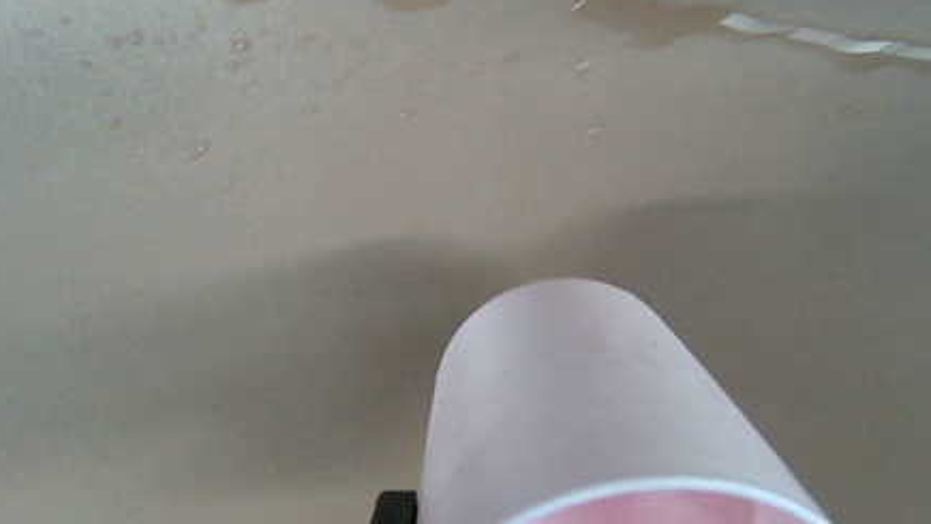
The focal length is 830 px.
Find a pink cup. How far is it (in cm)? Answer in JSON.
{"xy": [593, 473], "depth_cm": 12.0}
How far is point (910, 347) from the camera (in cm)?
27.3
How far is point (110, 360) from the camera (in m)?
0.269
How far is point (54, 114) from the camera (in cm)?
24.2
